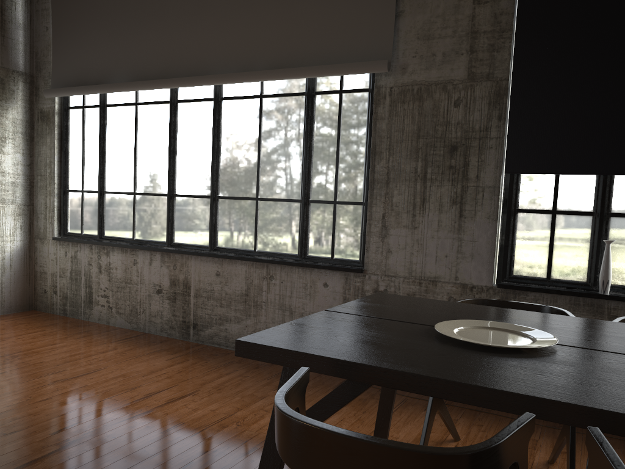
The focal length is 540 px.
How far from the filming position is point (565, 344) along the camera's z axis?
238cm

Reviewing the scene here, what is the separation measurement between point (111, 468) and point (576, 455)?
2.93 m

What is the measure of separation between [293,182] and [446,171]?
5.08ft

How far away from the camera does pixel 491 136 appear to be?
4381mm

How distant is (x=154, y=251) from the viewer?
6.14 m

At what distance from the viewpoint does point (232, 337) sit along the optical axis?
5.69 metres

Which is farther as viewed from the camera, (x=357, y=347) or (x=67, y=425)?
(x=67, y=425)

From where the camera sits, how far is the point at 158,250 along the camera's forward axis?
603cm

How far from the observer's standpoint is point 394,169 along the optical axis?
4.77 meters

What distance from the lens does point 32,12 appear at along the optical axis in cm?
683

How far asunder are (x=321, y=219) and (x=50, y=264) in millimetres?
3895

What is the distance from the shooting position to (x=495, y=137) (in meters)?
4.36

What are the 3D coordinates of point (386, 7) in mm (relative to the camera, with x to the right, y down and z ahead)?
(638, -2124, 4693)

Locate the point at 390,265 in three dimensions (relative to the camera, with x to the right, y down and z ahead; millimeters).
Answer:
(701, 119, 4835)

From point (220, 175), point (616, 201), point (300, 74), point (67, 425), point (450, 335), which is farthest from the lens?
point (220, 175)

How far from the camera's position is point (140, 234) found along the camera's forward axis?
636 centimetres

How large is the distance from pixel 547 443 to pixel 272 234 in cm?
308

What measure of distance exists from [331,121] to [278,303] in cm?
185

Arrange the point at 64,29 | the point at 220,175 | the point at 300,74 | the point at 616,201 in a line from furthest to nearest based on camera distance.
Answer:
1. the point at 64,29
2. the point at 220,175
3. the point at 300,74
4. the point at 616,201

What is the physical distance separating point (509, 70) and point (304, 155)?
6.47 ft

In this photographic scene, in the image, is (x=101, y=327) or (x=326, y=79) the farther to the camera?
(x=101, y=327)

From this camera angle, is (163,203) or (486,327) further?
(163,203)

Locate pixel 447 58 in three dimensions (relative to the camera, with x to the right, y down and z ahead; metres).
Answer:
(1.13, -1.61, 4.51)
